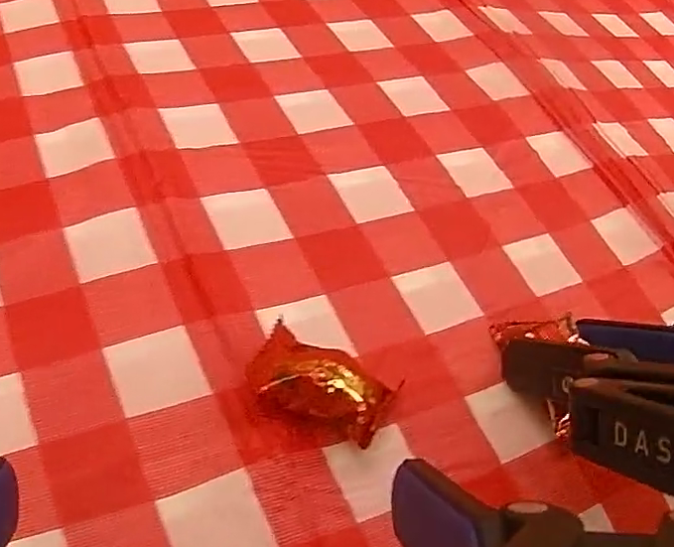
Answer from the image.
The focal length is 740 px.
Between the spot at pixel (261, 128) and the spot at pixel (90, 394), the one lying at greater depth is the spot at pixel (261, 128).
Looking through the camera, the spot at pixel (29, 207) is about 26.3 cm away.
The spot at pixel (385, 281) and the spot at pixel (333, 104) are 10.5 cm apart.
